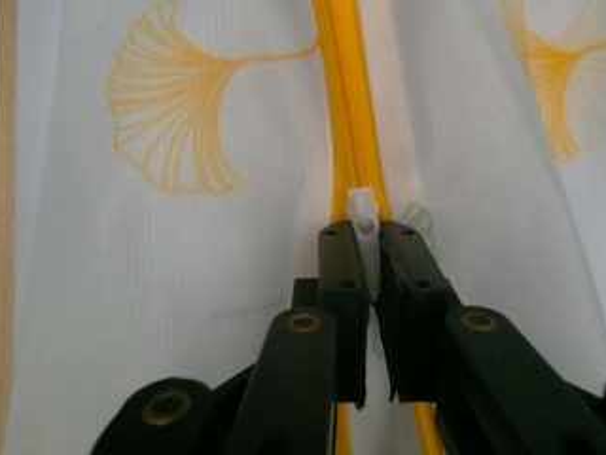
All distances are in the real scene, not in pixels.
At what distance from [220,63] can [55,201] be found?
0.214ft

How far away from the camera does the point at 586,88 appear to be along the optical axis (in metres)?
0.14

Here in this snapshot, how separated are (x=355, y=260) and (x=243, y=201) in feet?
0.13

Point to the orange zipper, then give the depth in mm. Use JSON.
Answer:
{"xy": [341, 86], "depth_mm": 115}

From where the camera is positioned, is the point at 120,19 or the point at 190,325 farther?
the point at 120,19

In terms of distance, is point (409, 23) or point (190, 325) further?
point (409, 23)

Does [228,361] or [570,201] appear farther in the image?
[570,201]

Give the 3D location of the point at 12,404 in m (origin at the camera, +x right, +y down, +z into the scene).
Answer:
(-0.080, 0.049, 0.119)

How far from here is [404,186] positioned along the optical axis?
0.12 meters

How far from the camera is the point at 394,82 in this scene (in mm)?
128

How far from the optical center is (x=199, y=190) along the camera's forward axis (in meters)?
0.11

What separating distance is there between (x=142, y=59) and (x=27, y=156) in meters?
0.04

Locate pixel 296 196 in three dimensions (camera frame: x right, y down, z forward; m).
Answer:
(-0.002, -0.009, 0.113)

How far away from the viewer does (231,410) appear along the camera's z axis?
0.07 meters

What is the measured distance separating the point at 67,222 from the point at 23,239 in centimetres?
1.3

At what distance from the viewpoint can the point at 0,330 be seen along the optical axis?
0.400 ft

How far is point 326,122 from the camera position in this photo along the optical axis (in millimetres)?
117

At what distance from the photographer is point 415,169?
119 mm
